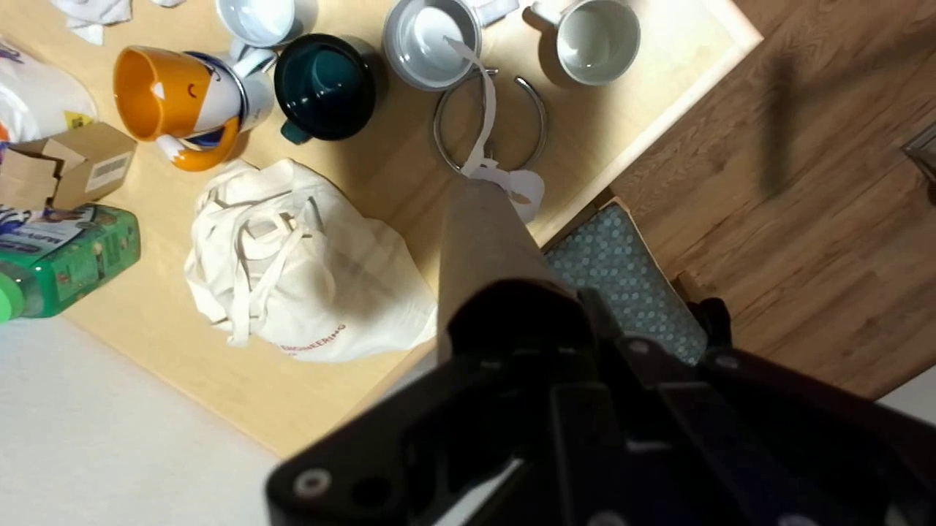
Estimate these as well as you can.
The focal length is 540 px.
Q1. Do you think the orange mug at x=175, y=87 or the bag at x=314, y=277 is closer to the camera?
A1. That would be the orange mug.

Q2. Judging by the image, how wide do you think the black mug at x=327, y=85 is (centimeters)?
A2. Close to 10 centimeters.

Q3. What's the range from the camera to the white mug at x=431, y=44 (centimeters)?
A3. The white mug at x=431, y=44 sits about 55 centimeters away.

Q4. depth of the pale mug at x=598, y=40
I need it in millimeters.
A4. It's about 538 millimeters away.

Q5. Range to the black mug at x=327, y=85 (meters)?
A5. Looks like 0.61 meters.

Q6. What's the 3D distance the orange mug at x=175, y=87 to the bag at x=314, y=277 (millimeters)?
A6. Roughly 228 millimeters in a straight line.

